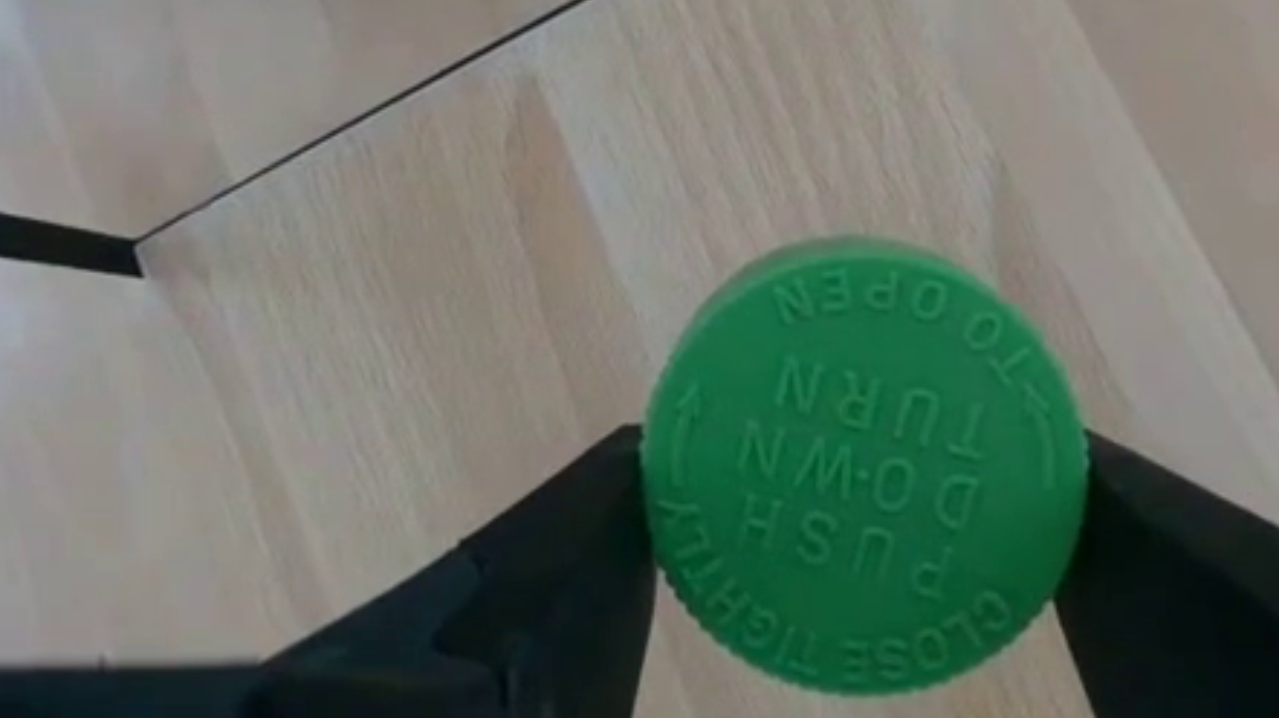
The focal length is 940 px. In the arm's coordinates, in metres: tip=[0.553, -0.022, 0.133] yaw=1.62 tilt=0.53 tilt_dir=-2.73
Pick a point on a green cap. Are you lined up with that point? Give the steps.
Green cap: at (866, 447)
Spot straight below the gripper: (859, 473)
Gap right in the picture: about 0.002 m
Gap up in the picture: about 0.003 m
Picture right, in the arm's axes = (cos(yaw), sin(yaw)) = (cos(1.62), sin(1.62)) = (-0.049, 0.999)
Picture up, in the arm's axes = (-sin(yaw), cos(yaw)) = (-0.999, -0.049)
Move = gap right * picture right + gap up * picture up = 0.002 * (-0.049, 0.999) + 0.003 * (-0.999, -0.049) = (-0.003, 0.002) m
Goal = tip + move = (0.553, -0.022) + (-0.003, 0.002) = (0.550, -0.020) m
Length of the move = sqrt((-0.003)^2 + 0.002^2) = 0.004 m
Lined up (within 0.02 m)? 0.004 < 0.02, so yes
